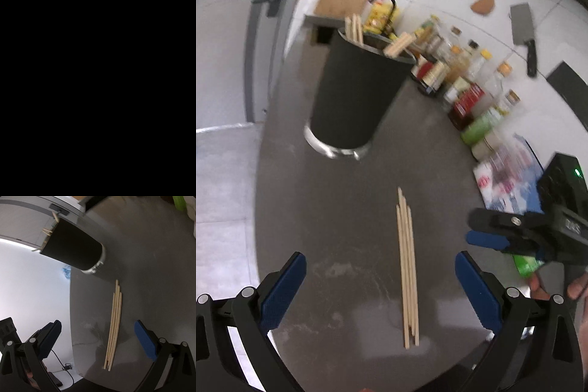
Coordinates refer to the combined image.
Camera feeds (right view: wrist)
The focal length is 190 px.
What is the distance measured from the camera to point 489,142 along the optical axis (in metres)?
0.411

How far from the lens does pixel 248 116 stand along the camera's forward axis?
103.5 centimetres

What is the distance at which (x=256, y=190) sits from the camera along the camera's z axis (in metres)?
0.184

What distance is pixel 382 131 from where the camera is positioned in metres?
0.337

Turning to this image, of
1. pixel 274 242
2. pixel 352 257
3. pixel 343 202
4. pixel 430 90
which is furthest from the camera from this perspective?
pixel 430 90

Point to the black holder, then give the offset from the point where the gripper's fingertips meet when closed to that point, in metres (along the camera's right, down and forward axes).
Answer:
[355,100], offset (-0.033, -0.149, 0.060)

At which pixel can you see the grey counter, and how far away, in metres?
(332, 210), 0.222 metres

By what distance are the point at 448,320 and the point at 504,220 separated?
0.612 feet

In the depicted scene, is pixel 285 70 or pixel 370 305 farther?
pixel 285 70

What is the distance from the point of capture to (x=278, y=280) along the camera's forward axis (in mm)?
72

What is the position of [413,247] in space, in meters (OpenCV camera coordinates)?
(0.030, 0.069, 0.247)

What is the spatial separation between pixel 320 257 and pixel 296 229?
0.143ft

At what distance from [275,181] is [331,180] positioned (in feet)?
0.251

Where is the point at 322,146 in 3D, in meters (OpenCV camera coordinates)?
(-0.100, -0.073, 0.250)

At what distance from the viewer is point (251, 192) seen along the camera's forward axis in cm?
94.1

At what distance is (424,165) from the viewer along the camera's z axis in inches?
13.61

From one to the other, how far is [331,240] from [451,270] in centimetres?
18.3

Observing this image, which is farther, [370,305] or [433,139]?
[433,139]

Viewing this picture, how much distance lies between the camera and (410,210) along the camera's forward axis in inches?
10.81
